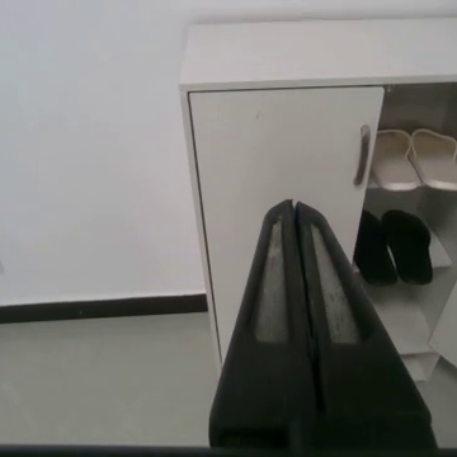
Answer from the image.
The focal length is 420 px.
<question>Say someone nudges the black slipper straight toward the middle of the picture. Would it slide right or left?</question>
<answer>left</answer>
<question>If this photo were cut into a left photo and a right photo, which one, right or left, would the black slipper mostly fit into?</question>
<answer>right</answer>
